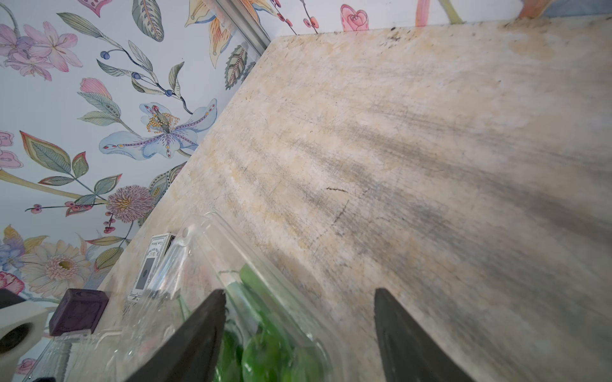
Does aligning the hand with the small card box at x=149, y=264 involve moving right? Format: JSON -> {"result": false}
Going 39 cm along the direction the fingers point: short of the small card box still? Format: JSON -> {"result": false}
